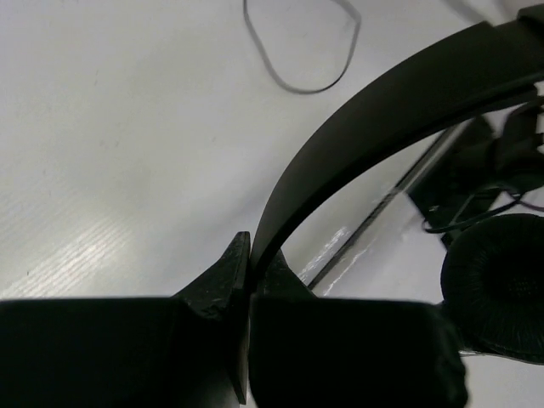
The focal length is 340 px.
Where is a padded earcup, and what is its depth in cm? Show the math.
Position in the image: (491, 280)
Edges: (492, 218), (492, 349)
Size in the image = 349 - 218 = 131 px
Real size ≈ 6.3 cm
Depth = focal length · real size / size in the image = 340 · 6.3 / 131 = 16.4 cm
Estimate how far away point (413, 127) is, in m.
0.063
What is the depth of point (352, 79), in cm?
41.6
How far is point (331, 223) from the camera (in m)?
0.388
